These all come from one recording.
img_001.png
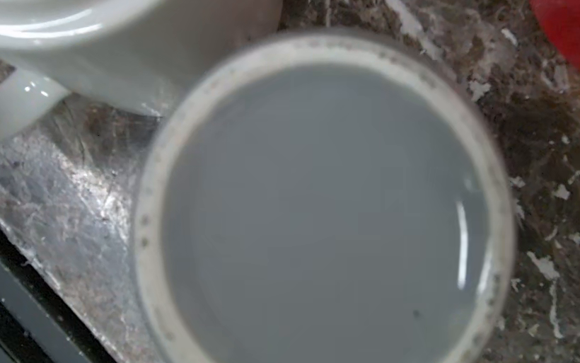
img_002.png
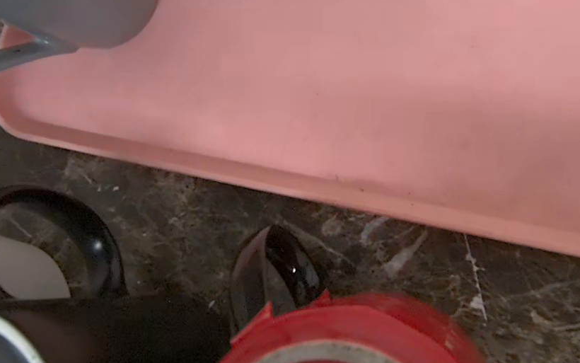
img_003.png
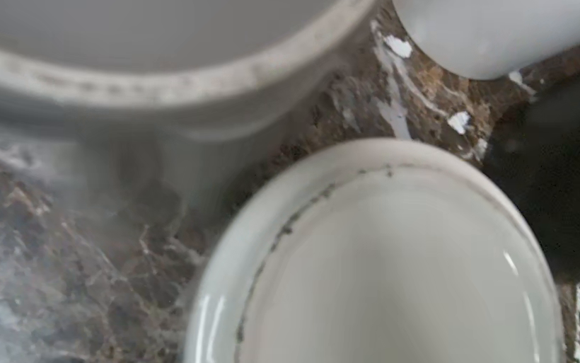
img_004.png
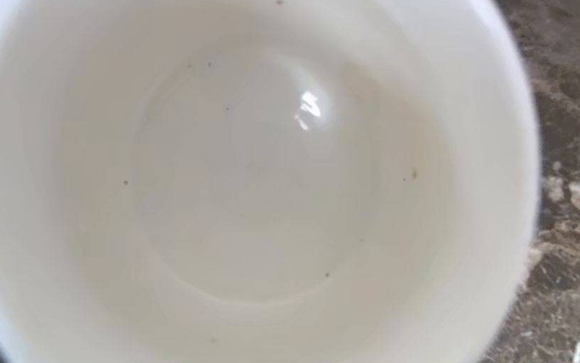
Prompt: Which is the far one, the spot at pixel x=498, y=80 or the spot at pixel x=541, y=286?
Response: the spot at pixel x=541, y=286

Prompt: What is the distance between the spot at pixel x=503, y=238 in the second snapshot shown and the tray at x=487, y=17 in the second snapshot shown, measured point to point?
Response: 0.090 meters

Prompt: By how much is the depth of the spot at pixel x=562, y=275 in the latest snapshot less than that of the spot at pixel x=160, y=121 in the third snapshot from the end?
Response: 0.069 meters

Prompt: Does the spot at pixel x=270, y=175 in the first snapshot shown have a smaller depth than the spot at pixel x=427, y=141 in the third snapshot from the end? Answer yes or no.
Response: yes

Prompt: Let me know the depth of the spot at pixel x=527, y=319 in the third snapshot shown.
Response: 0.093 meters

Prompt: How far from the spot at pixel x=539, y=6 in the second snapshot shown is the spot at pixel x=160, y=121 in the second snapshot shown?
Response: 0.179 meters

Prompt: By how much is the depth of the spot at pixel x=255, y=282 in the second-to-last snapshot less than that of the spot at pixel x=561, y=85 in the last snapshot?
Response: 0.084 meters

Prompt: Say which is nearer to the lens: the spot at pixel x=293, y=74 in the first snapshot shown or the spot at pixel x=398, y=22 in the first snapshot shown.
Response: the spot at pixel x=293, y=74 in the first snapshot shown

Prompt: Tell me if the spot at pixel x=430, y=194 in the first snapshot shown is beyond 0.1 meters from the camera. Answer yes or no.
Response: no

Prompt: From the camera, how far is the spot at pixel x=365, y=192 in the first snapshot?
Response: 0.068 meters

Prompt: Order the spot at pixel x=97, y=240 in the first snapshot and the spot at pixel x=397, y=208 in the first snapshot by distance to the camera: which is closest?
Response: the spot at pixel x=397, y=208 in the first snapshot

